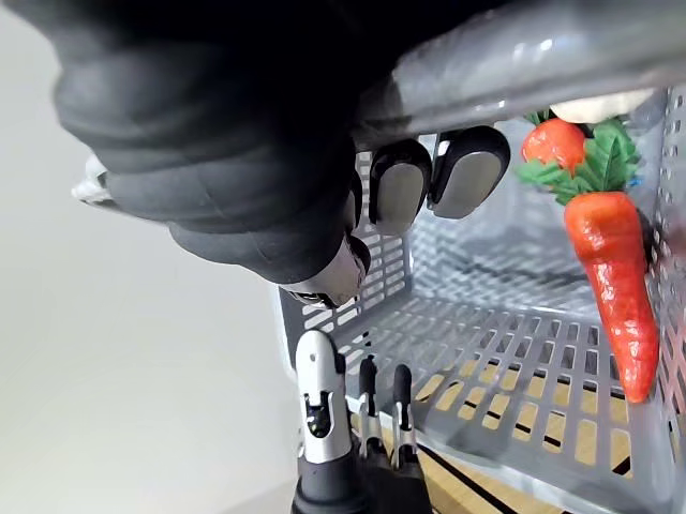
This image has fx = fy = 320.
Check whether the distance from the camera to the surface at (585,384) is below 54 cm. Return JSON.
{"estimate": true}
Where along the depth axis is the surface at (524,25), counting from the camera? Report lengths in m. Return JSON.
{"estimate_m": 0.052}
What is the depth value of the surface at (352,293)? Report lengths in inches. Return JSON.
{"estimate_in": 4.9}
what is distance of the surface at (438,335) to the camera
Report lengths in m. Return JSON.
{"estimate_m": 0.321}
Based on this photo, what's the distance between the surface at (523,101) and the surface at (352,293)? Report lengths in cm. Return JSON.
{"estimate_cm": 8.0}
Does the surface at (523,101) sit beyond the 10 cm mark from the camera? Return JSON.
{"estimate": false}
